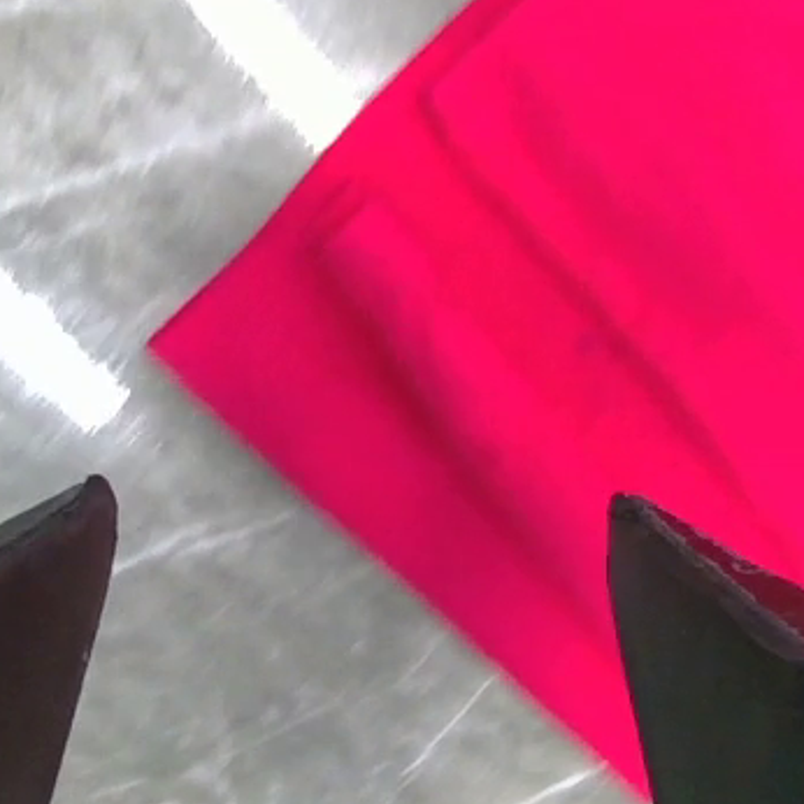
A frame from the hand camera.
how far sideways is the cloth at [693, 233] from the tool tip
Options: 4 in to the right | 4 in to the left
4 in to the right
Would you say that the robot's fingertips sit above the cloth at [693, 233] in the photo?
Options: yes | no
no
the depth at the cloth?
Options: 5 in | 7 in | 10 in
10 in
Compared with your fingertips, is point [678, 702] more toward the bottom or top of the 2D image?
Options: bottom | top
bottom
